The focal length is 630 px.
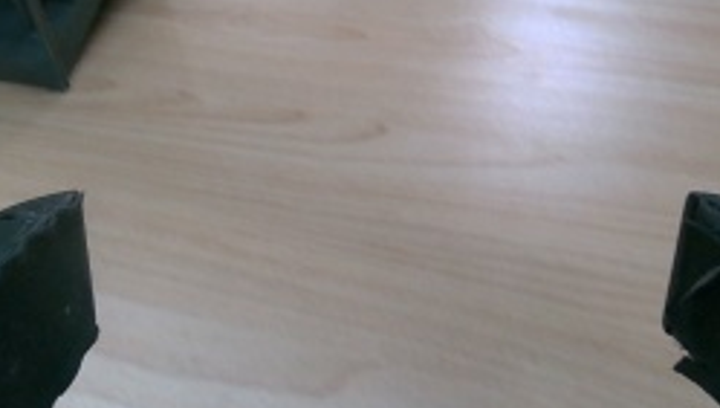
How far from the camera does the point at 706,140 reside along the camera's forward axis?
0.238m

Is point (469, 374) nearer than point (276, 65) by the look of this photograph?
Yes

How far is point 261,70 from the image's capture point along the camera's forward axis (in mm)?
266

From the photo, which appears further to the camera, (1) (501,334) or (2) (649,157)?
(2) (649,157)

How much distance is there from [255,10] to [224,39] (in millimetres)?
26

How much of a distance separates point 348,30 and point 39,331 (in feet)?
0.764

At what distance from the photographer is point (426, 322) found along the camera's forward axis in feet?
0.622

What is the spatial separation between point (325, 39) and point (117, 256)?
5.34 inches

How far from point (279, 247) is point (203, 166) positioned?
0.048 m

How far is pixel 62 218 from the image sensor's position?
0.079m

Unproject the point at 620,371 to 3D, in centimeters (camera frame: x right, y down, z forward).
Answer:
(7.2, 4.6, 18.0)

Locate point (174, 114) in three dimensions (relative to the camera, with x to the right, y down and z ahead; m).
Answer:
(-0.075, -0.036, 0.248)

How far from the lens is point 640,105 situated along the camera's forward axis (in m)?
0.251

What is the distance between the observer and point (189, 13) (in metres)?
0.295

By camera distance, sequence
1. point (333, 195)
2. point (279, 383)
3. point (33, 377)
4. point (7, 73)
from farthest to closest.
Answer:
point (7, 73) > point (333, 195) > point (279, 383) > point (33, 377)

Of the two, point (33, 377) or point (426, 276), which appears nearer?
point (33, 377)

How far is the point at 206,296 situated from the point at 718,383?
5.72 inches

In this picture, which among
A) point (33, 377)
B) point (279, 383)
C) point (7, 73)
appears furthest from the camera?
point (7, 73)

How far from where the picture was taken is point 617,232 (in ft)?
0.691

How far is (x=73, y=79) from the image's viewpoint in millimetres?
263

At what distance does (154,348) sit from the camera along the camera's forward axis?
0.183 meters

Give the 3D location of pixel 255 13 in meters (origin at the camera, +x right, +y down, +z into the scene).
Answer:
(-0.050, -0.091, 0.294)

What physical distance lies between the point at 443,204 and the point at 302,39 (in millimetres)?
111
